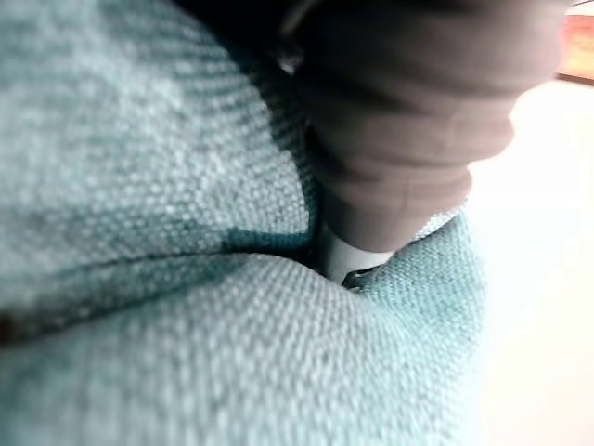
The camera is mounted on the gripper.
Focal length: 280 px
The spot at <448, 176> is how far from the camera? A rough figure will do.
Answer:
60 mm
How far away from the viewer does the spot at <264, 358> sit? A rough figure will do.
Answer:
53 mm
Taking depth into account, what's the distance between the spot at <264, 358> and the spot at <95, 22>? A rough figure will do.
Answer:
62 mm
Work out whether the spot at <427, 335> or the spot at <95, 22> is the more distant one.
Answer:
the spot at <427, 335>
